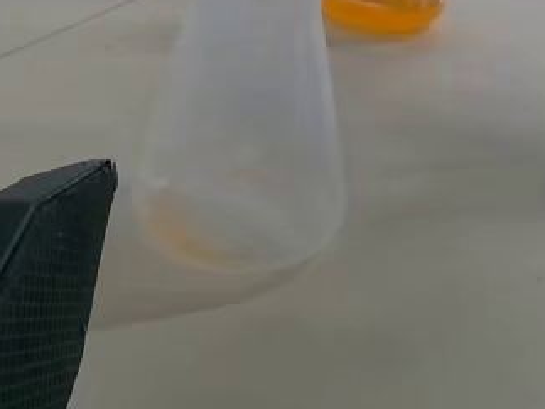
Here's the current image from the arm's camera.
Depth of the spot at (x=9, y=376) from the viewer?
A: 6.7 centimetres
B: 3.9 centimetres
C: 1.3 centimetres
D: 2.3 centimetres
A
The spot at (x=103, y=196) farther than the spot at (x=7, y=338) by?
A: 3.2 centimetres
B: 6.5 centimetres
A
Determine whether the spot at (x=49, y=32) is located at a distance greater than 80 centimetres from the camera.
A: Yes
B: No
B
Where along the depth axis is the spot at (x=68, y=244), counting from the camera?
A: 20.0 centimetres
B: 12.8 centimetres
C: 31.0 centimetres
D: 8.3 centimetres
D
